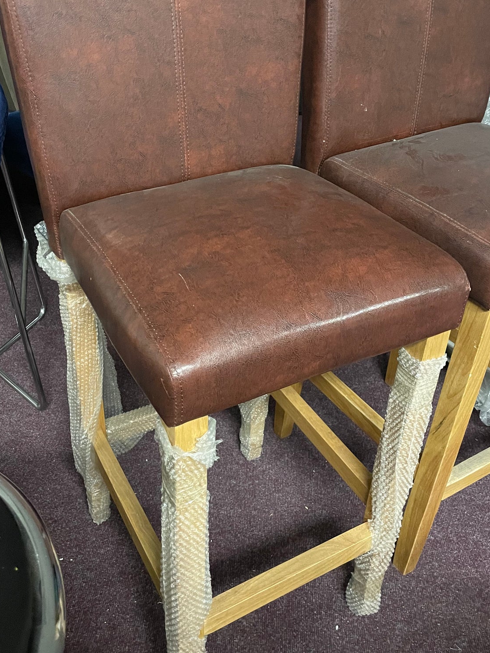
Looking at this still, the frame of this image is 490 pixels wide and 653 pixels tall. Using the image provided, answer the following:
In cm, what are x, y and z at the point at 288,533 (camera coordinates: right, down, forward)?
(8, 38, 113)

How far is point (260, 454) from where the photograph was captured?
126 cm

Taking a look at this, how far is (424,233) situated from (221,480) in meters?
0.65

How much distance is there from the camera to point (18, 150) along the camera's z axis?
5.89ft

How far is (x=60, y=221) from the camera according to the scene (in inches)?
31.7

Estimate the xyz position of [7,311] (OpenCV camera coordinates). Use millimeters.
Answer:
(-669, -43, 1654)

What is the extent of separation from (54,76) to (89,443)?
59 centimetres

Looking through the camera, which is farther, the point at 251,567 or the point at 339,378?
the point at 339,378

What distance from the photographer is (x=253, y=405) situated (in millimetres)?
1181

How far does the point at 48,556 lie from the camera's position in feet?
1.55

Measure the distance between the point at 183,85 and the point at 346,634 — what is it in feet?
2.90

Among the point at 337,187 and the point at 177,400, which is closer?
the point at 177,400

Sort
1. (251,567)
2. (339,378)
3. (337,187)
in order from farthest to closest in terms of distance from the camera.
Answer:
(339,378) > (251,567) > (337,187)

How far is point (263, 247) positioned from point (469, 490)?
80 centimetres

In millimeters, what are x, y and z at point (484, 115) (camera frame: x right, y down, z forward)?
(567, -500, 1411)

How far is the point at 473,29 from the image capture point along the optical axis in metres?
1.03

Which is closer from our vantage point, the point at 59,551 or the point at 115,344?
the point at 115,344

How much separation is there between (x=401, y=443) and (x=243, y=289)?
37 cm

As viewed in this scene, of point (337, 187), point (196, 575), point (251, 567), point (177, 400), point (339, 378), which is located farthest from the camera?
point (339, 378)

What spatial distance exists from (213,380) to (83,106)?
401mm

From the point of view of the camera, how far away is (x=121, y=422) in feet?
3.58

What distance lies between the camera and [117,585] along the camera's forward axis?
3.37 ft

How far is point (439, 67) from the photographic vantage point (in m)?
1.02
